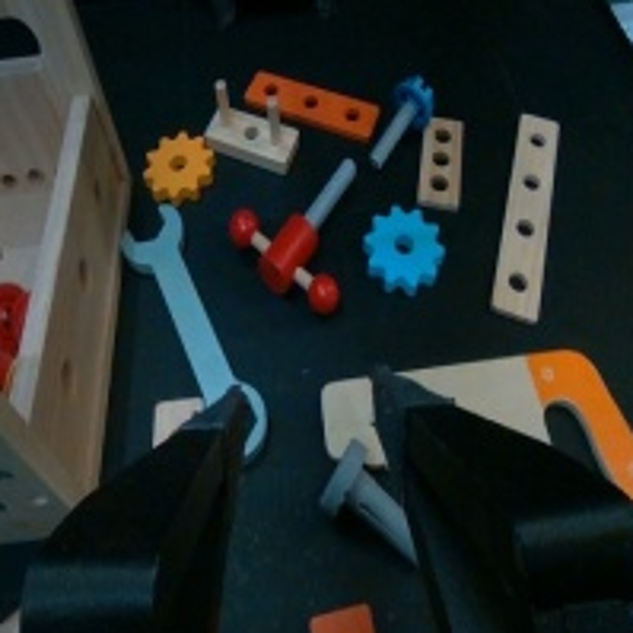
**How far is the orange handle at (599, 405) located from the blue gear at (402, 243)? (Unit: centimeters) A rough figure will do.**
14

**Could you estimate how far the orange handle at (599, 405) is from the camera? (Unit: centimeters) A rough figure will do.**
30

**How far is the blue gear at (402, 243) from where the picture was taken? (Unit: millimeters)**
355

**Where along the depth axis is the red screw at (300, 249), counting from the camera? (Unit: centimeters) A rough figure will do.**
33

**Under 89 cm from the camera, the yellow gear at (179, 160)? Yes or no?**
yes

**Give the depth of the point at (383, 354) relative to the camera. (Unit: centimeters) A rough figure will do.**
32

